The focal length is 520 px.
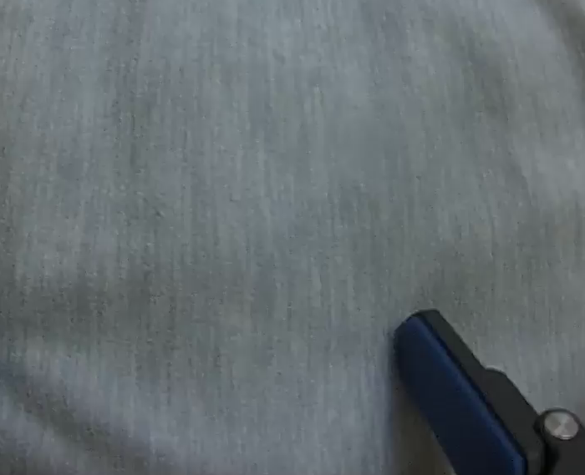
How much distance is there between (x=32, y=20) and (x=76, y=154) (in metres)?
0.040

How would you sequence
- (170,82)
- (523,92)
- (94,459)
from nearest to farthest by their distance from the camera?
(94,459), (170,82), (523,92)

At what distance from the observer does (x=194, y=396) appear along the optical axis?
96 millimetres

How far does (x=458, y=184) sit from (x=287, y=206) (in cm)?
4.0

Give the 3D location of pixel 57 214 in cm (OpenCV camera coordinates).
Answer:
(-4.8, -0.4, 9.7)

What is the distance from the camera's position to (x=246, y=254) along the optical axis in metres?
0.104

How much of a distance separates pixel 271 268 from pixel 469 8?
3.85 inches

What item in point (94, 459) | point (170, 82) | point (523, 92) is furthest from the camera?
point (523, 92)

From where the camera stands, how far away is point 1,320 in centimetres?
9.0

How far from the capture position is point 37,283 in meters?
0.093

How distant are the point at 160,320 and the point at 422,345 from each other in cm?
5.2

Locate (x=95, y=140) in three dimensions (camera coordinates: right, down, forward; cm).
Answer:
(-4.2, -2.0, 10.2)

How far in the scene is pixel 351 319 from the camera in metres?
0.105

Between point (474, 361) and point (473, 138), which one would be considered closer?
point (474, 361)

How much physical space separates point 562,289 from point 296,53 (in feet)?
0.294

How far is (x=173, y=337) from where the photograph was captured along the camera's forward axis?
97 millimetres

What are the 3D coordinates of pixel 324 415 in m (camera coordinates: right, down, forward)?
(0.008, 0.036, 0.101)

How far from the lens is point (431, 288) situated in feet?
0.361

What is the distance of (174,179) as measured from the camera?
10.4 cm

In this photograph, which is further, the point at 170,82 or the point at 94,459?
the point at 170,82

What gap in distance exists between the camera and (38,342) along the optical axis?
0.091 m
